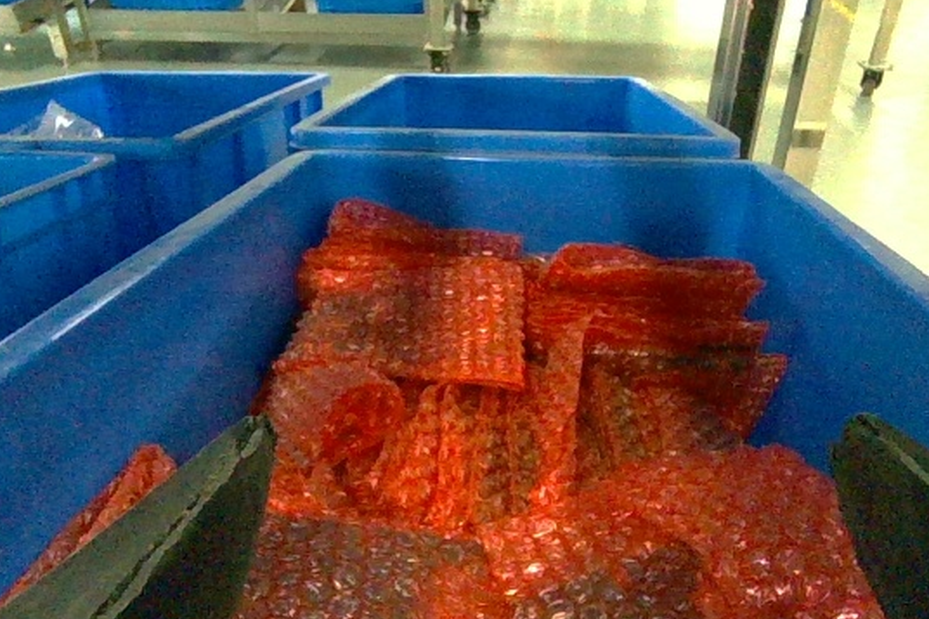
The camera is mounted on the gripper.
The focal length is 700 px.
(1) need to line the fingers up with the blue tray located at column 914, row 342, which way, left or right? Tell me briefly.
Solution: For the blue tray located at column 914, row 342, it's right.
(2) What's the range from the camera to the blue tray located at column 914, row 342? Tell me briefly.
Solution: The camera is 288 millimeters from the blue tray located at column 914, row 342.
